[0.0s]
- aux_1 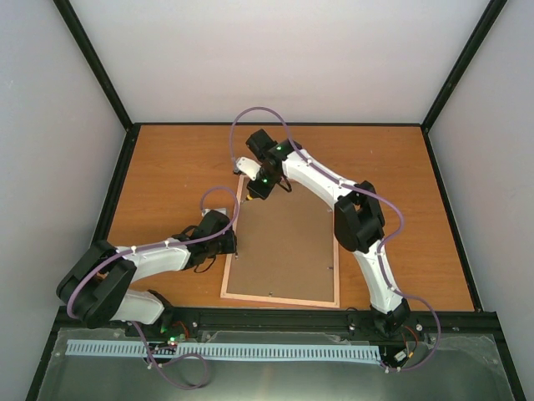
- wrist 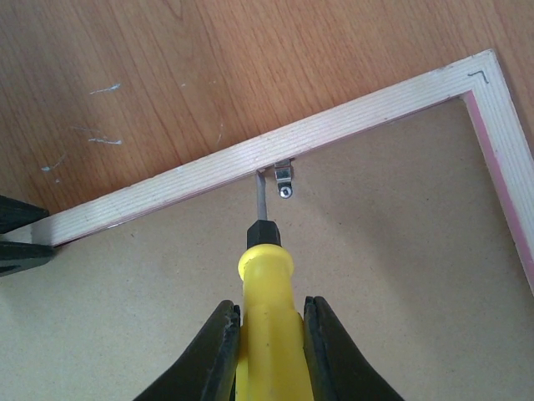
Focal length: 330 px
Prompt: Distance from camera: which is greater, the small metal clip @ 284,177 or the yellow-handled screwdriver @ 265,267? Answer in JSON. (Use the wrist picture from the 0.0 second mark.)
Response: {"value": "small metal clip"}

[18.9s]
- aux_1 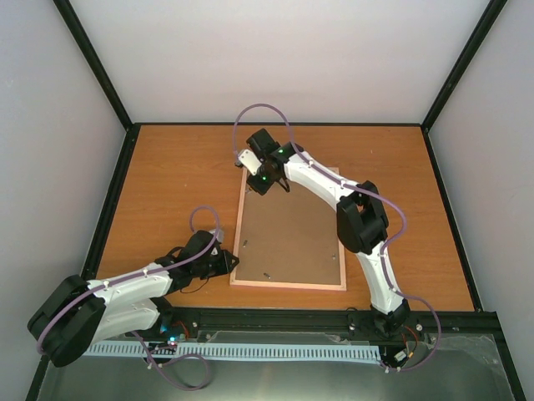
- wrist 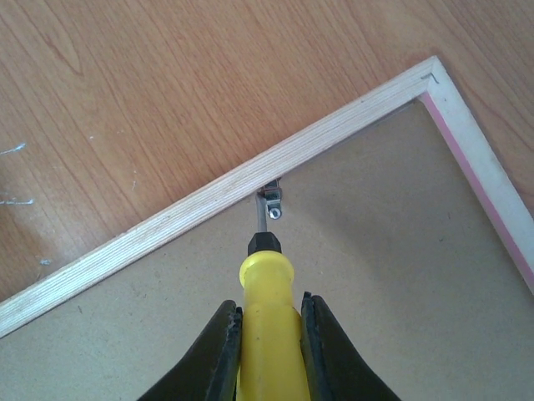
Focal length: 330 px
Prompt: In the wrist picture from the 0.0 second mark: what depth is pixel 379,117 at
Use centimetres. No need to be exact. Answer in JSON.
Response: {"value_cm": 17}

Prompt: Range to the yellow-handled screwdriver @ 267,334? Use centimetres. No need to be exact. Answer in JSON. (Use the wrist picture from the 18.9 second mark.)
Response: {"value_cm": 7}

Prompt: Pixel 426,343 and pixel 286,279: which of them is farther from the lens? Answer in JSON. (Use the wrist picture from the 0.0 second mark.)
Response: {"value": "pixel 426,343"}

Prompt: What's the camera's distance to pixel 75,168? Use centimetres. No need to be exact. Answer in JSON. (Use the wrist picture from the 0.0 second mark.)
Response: {"value_cm": 19}

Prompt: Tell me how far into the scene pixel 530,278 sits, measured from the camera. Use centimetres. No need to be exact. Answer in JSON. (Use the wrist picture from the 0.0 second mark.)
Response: {"value_cm": 16}

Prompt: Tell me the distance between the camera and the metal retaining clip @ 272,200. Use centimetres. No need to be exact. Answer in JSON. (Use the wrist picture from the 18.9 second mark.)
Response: {"value_cm": 18}

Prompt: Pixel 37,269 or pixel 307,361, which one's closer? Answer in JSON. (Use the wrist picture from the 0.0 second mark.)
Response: {"value": "pixel 307,361"}

